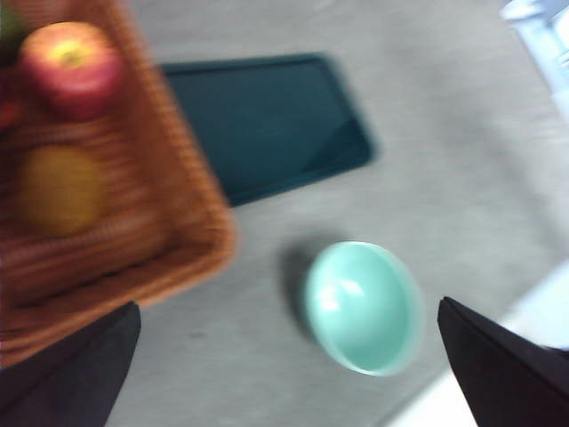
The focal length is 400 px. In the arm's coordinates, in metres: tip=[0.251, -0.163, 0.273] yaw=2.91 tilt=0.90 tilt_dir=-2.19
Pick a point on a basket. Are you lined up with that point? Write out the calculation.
Basket: pixel (164, 235)
Going straight down, the gripper lands at: (159, 375)
Offset right in the picture ≈ -0.013 m
Offset up in the picture ≈ 0.113 m
Picture right, in the arm's axes = (cos(yaw), sin(yaw)) = (cos(2.91), sin(2.91)) = (-0.973, 0.230)
Picture up, in the arm's axes = (-sin(yaw), cos(yaw)) = (-0.230, -0.973)
Move = offset right · picture right + offset up · picture up = -0.013 · (-0.973, 0.230) + 0.113 · (-0.230, -0.973) = (-0.013, -0.113) m
New position = tip + move = (0.251, -0.163) + (-0.013, -0.113) = (0.238, -0.276) m
Length of the move = √((-0.013)² + (-0.113)²) = 0.114 m
Lined up (within 0.02 m)? 0.114 ≥ 0.02, so no
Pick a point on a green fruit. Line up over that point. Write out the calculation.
Green fruit: pixel (12, 30)
Going straight down, the gripper lands at: (159, 375)
Offset right in the picture ≈ -0.154 m
Offset up in the picture ≈ 0.237 m
Picture right, in the arm's axes = (cos(yaw), sin(yaw)) = (cos(2.91), sin(2.91)) = (-0.973, 0.230)
Picture up, in the arm's axes = (-sin(yaw), cos(yaw)) = (-0.230, -0.973)
Move = offset right · picture right + offset up · picture up = -0.154 · (-0.973, 0.230) + 0.237 · (-0.230, -0.973) = (0.095, -0.266) m
New position = tip + move = (0.251, -0.163) + (0.095, -0.266) = (0.346, -0.429) m
Length of the move = √(0.095² + (-0.266)²) = 0.282 m
Lined up before the move (within 0.02 m)? 0.282 ≥ 0.02, so no
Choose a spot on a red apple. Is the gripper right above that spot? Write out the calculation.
Red apple: pixel (69, 60)
Going straight down, the gripper lands at: (159, 375)
Offset right in the picture ≈ -0.109 m
Offset up in the picture ≈ 0.213 m
Picture right, in the arm's axes = (cos(yaw), sin(yaw)) = (cos(2.91), sin(2.91)) = (-0.973, 0.230)
Picture up, in the arm's axes = (-sin(yaw), cos(yaw)) = (-0.230, -0.973)
Move = offset right · picture right + offset up · picture up = -0.109 · (-0.973, 0.230) + 0.213 · (-0.230, -0.973) = (0.057, -0.232) m
New position = tip + move = (0.251, -0.163) + (0.057, -0.232) = (0.308, -0.395) m
Length of the move = √(0.057² + (-0.232)²) = 0.239 m
Lined up (within 0.02 m)? 0.239 ≥ 0.02, so no
